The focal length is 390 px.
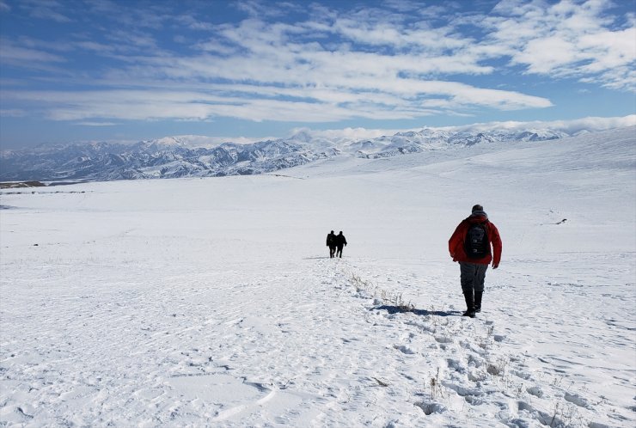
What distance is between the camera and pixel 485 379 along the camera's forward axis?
220 inches

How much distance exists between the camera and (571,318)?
9.59 meters

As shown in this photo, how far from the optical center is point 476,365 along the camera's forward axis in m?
6.16

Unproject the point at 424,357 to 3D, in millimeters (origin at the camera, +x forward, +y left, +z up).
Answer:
(6387, -1751, -2361)

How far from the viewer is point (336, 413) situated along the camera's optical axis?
452cm

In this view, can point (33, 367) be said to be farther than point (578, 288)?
No

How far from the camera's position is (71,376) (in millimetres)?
5617

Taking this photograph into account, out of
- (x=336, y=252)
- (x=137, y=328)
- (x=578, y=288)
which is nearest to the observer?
(x=137, y=328)

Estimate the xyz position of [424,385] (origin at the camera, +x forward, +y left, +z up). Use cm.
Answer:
(529, -145, -234)

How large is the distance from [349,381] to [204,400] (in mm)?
1927

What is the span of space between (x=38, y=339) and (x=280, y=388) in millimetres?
5502

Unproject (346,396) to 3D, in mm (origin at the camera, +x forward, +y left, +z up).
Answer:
(4938, -367, -2329)

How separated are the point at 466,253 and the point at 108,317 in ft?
28.9

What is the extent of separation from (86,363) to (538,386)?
6837mm

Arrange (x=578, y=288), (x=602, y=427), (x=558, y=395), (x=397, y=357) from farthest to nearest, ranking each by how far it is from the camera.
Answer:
1. (x=578, y=288)
2. (x=397, y=357)
3. (x=558, y=395)
4. (x=602, y=427)

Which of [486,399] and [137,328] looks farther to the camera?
[137,328]

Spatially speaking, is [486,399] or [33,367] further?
[33,367]

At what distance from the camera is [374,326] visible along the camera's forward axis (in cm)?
809

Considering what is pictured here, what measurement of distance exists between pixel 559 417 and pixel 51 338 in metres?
8.66

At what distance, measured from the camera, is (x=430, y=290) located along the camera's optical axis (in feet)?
42.6

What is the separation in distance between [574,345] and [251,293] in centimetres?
839

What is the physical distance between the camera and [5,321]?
30.2 ft

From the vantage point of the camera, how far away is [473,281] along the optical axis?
9.48 meters
